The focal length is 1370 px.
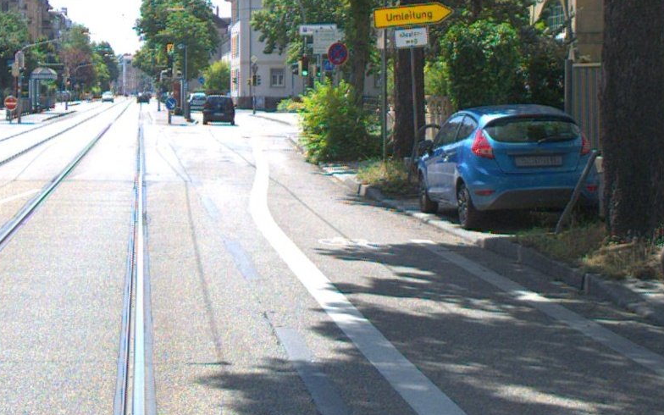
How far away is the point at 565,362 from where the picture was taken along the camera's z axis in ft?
27.9

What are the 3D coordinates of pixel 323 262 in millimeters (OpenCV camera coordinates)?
(-82, 481, 12847)

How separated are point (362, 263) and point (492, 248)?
2753 millimetres

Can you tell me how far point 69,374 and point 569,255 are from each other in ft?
22.8

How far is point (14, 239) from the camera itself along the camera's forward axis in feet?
45.8

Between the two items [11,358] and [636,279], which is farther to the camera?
[636,279]

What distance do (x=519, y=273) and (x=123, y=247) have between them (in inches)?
149

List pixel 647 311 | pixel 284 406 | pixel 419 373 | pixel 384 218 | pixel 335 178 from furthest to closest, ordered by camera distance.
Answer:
pixel 335 178 > pixel 384 218 > pixel 647 311 > pixel 419 373 > pixel 284 406

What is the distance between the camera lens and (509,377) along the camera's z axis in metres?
7.97

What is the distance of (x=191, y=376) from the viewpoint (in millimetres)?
7397

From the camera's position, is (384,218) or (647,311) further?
(384,218)

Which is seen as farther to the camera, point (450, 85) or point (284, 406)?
point (450, 85)

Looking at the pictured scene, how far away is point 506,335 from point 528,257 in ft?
16.2

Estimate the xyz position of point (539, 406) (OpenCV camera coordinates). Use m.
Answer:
(1.03, 0.94, 7.17)

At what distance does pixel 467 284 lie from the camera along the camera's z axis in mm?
11904

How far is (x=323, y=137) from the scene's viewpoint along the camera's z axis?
34.0 m

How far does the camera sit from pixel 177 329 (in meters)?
8.95

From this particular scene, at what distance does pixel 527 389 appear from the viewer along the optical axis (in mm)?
7658

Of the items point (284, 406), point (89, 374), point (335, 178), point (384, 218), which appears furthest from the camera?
point (335, 178)

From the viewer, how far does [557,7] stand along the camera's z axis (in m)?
44.0

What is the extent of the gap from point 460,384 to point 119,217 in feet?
31.4

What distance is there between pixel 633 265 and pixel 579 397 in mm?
5022

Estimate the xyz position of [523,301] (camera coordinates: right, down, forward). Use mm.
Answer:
(1499, 696, 11193)
